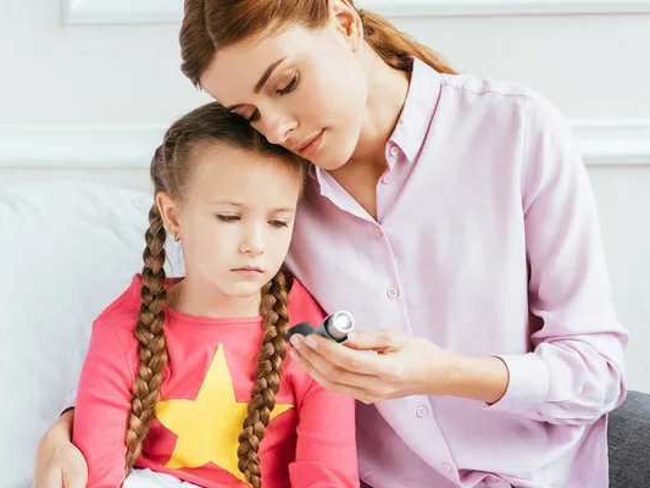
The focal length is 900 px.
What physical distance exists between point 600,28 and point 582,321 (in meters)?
0.69

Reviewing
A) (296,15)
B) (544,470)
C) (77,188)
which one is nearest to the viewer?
(296,15)

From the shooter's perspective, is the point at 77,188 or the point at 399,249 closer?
the point at 399,249

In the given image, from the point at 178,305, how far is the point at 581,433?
619 millimetres

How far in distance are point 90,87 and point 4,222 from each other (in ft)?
1.16

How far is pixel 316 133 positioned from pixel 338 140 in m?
0.03

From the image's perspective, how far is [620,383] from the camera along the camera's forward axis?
1.25 metres

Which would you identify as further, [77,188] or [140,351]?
[77,188]

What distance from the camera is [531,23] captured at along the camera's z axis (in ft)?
5.48

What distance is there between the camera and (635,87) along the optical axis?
168cm

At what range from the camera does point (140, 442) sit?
1.23 metres

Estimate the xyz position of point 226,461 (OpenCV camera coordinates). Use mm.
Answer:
(-136, 299, 1235)

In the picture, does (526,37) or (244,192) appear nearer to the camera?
(244,192)

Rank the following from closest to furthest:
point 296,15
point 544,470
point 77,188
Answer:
point 296,15, point 544,470, point 77,188

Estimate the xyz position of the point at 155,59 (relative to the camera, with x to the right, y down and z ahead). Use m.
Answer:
(-0.32, -0.35, 1.71)

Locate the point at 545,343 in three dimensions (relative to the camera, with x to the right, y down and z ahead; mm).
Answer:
(303, 136, 1235)

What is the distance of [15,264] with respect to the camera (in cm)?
148

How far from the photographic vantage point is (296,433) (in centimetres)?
128

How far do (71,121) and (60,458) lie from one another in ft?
2.56

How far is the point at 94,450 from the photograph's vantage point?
1208 millimetres

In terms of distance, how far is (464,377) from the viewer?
1151mm

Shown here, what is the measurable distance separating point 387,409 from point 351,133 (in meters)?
0.41

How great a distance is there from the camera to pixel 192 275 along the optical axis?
1.30 m
